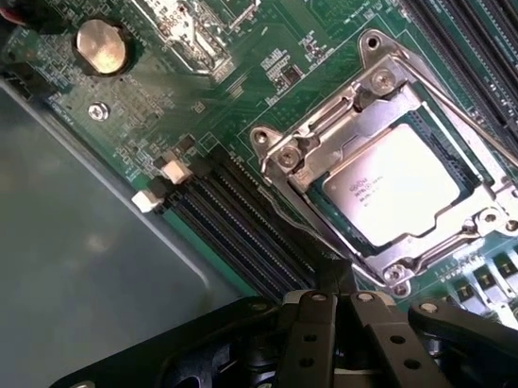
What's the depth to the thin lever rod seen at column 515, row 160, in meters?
The camera is 0.139 meters from the thin lever rod seen at column 515, row 160.
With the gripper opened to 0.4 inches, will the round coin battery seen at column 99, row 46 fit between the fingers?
no
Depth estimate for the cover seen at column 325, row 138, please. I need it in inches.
Its depth is about 5.6 inches.
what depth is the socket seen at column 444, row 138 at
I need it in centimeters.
The camera is 13.8 centimeters from the socket seen at column 444, row 138.
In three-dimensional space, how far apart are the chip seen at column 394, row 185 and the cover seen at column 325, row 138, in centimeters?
Somewhere around 3.3 centimeters.
